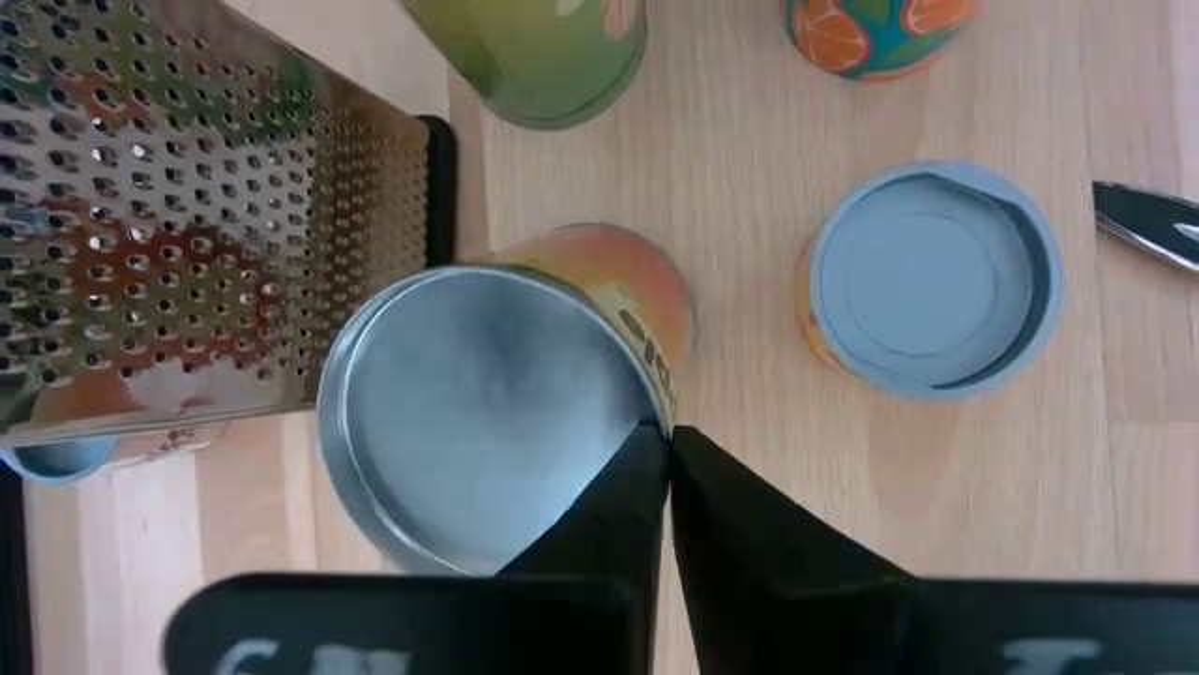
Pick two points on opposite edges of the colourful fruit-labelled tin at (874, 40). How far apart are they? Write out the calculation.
Real size ≈ 4.5 cm
Endpoints: (793, 40), (948, 40)
Size in the image = 948 − 793 = 155 px
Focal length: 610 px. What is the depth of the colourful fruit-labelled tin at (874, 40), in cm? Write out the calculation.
Distance = focal length × real size / size in the image = 610 × 4.5 / 155 = 17.7 cm
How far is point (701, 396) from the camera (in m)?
0.205
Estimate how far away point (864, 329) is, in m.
0.171
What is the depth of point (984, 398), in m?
0.190
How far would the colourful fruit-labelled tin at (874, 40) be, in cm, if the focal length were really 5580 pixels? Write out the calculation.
Distance = focal length × real size / size in the image = 5580 × 4.5 / 155 = 162.0 cm
